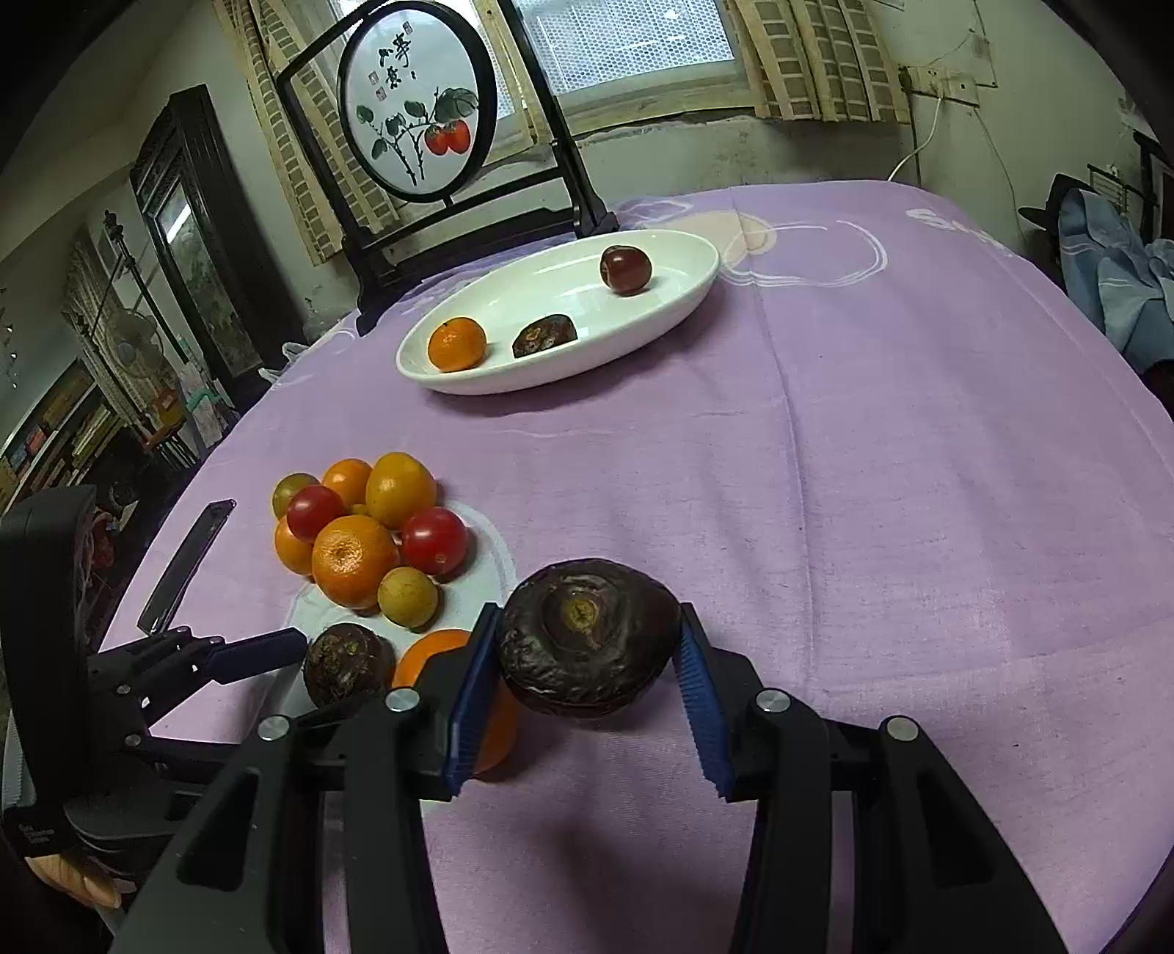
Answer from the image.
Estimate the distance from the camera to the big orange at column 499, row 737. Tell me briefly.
Depth: 113 mm.
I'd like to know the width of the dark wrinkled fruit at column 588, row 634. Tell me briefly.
About 41 mm.
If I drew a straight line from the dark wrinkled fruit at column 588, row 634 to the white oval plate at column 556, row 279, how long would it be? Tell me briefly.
approx 371 mm
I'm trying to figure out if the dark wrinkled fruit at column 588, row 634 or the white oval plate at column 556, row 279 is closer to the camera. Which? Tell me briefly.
I'd say the dark wrinkled fruit.
